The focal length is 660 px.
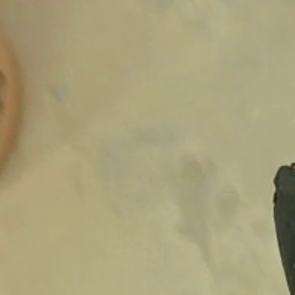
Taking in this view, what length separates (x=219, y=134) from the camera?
0.47 metres

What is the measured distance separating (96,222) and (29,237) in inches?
2.14

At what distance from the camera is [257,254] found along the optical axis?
43.8 cm

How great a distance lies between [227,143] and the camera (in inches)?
18.39

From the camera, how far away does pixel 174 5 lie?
514 millimetres

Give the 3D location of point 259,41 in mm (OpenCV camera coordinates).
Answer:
(80, -77, 482)

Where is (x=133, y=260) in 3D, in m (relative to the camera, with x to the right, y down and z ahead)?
(-0.011, 0.078, 0.463)

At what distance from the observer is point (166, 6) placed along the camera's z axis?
516 millimetres

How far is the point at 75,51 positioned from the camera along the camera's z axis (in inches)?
20.87

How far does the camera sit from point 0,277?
490mm

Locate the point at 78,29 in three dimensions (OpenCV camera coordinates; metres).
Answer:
(-0.058, -0.097, 0.536)

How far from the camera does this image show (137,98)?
50.0cm

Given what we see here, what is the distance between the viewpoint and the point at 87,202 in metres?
0.49
